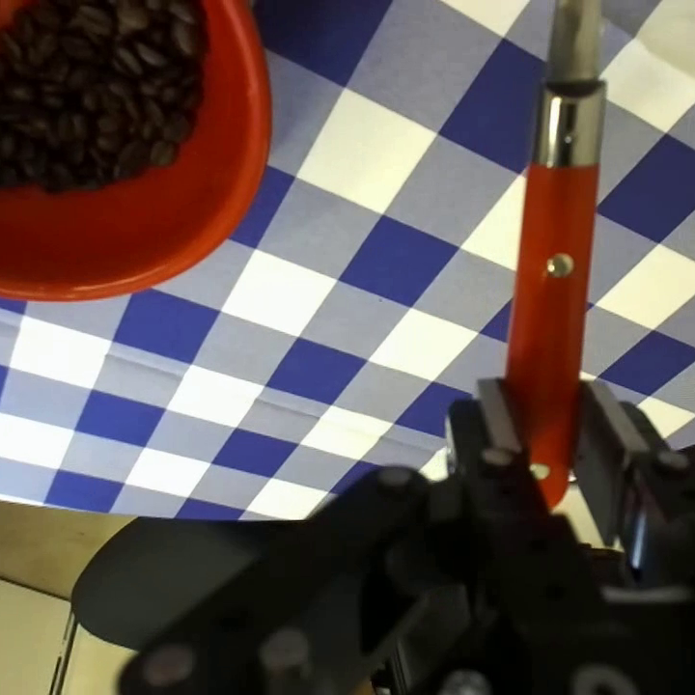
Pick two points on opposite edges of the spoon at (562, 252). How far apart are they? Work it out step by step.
True span ≈ 1.5 cm
Edge pixels: (518, 248), (590, 255)
Span in pixels = √((590 - 518)² + (255 - 248)²) = 72 px
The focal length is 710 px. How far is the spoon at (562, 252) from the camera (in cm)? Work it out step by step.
Depth = focal length · true span / span in pixels = 710 · 1.5 / 72 = 14.8 cm
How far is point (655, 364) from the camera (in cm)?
38.9
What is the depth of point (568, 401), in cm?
15.8
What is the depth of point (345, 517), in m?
0.11
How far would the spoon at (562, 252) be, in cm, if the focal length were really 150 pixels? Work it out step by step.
Depth = focal length · true span / span in pixels = 150 · 1.5 / 72 = 3.1 cm
